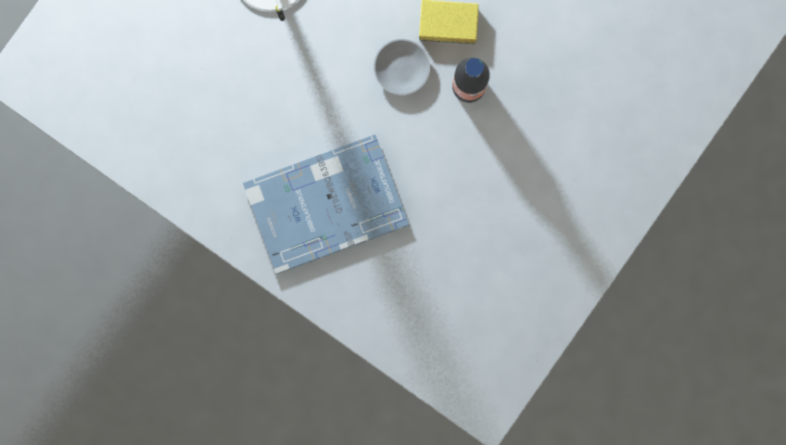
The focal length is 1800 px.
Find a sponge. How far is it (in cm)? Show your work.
Pixel: (449, 21)
Edges: (420, 19), (476, 23)
Span in pixels = √((476 - 420)² + (23 - 19)²) = 56 px
True span ≈ 9.9 cm
Distance from the camera = focal length · true span / span in pixels = 1800 · 9.9 / 56 = 318.2 cm
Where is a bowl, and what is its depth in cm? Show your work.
Pixel: (401, 67)
Edges: (373, 67), (429, 67)
Span in pixels = 429 - 373 = 56 px
True span ≈ 9.8 cm
Distance from the camera = focal length · true span / span in pixels = 1800 · 9.8 / 56 = 315.0 cm
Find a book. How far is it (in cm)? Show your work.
Pixel: (325, 204)
Edges: (260, 228), (391, 180)
Span in pixels = √((391 - 260)² + (228 - 180)²) = 140 px
True span ≈ 24.6 cm
Distance from the camera = focal length · true span / span in pixels = 1800 · 24.6 / 140 = 316.3 cm
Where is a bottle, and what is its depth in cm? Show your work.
Pixel: (470, 80)
Edges: (454, 74), (487, 85)
Span in pixels = √((487 - 454)² + (85 - 74)²) = 35 px
True span ≈ 5.8 cm
Distance from the camera = focal length · true span / span in pixels = 1800 · 5.8 / 35 = 298.3 cm
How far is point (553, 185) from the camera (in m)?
3.175
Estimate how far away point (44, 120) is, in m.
3.185
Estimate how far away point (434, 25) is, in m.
3.152
